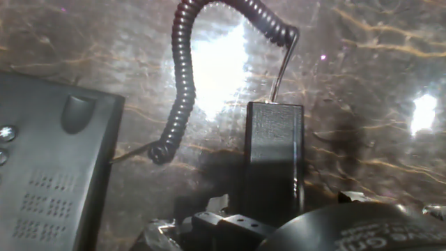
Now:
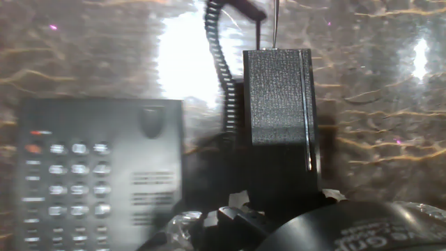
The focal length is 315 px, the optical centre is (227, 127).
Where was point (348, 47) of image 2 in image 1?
[326, 75]
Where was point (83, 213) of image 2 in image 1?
out of view
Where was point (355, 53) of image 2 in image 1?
[334, 83]
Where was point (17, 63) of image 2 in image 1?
out of view
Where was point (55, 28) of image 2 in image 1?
out of view
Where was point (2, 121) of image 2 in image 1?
out of view
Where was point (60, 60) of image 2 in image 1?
out of view
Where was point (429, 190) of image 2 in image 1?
out of view
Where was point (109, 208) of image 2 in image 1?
out of view
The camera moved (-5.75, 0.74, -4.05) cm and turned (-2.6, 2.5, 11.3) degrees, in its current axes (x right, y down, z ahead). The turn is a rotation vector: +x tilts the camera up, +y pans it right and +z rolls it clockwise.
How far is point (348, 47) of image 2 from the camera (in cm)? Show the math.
Match in image 1: (326, 75)
Lens distortion: small
With the camera's turn undone = (326, 75) rotated by (2.6, -2.5, -11.3) degrees = (299, 44)
Parallax in x = 299 − 348 = -49 px
Pixels from centre = 299 − 227 = 72 px
Depth = (focal length × move right − pixels from centre × move ahead) ÷ parallax = (315 × (-5.75) − 72 × (-4.05)) ÷ (-49) = (-1811.25 − (-291.6)) ÷ (-49) = -1519.65 ÷ (-49) = 31.0 cm
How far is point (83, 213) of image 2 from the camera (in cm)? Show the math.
Match in image 1: out of view, so can't triangulate
Estimated depth ≈ 27.8 cm
